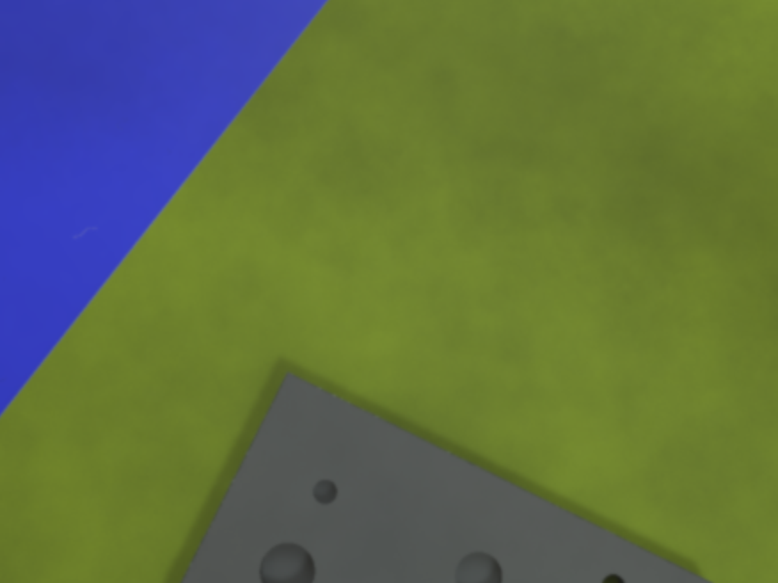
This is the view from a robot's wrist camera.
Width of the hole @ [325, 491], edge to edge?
approx. 0.009 meters
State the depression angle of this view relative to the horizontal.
approx. 81 degrees
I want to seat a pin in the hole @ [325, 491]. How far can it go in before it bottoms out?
approx. 0.004 meters
